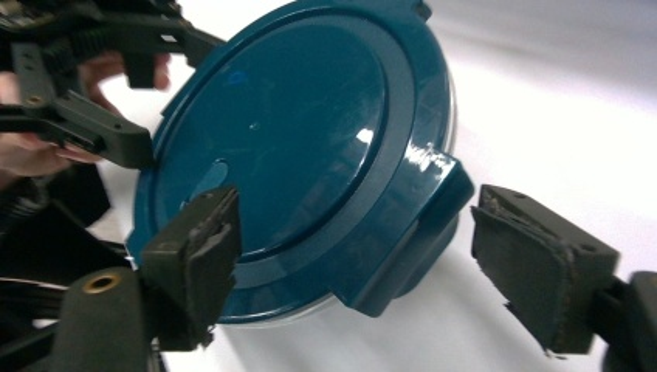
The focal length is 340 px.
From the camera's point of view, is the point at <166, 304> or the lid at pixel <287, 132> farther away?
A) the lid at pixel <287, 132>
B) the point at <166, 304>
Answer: A
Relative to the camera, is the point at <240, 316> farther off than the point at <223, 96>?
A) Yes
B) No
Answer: B
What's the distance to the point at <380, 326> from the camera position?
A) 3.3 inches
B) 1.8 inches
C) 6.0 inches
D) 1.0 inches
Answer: C
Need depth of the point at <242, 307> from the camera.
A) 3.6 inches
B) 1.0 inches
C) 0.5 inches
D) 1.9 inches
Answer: A
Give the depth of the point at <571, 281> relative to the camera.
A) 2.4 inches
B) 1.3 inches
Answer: A
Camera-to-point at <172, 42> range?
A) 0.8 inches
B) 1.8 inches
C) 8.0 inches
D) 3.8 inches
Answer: C
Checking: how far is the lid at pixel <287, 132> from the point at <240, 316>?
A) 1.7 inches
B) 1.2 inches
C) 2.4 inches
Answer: C
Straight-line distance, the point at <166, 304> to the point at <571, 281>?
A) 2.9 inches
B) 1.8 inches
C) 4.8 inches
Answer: A
